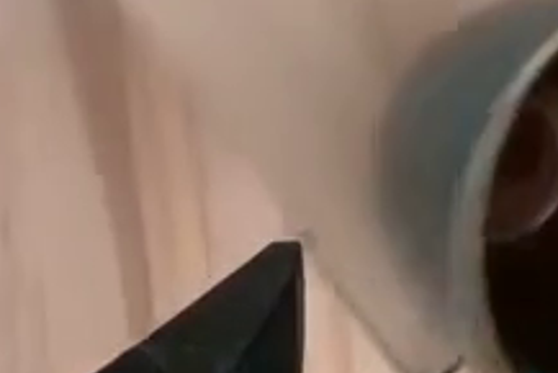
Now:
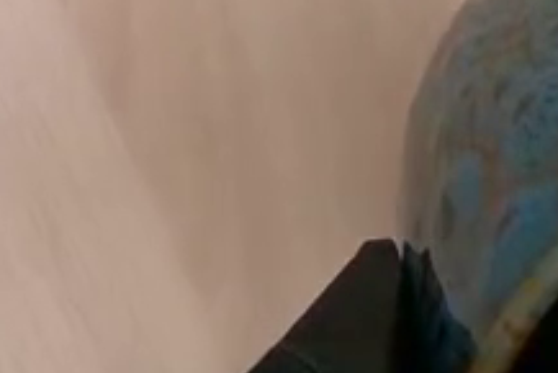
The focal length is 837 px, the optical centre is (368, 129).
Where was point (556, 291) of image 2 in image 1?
on the gripper
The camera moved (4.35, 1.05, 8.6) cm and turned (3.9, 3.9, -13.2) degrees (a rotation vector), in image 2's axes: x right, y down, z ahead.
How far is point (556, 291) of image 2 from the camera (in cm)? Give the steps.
Match in image 1: it moves with the camera, so can't triangulate
Estimated depth ≈ 7.0 cm
